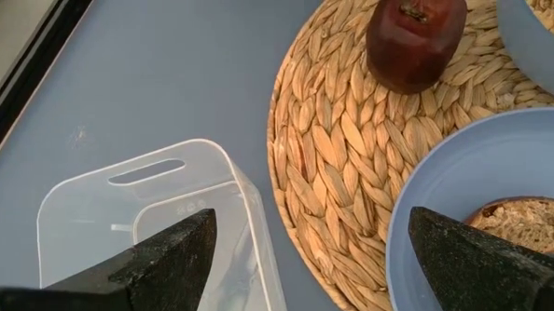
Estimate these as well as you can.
Operator: teleop check: sideways distance from claw to the plate at x=494, y=186 in cm?
Robot: Approximately 12.6 cm to the right.
Operator: How far must the end effector move forward until its tips are level with the plate at x=494, y=186 in cm?
Robot: Around 8.9 cm forward.
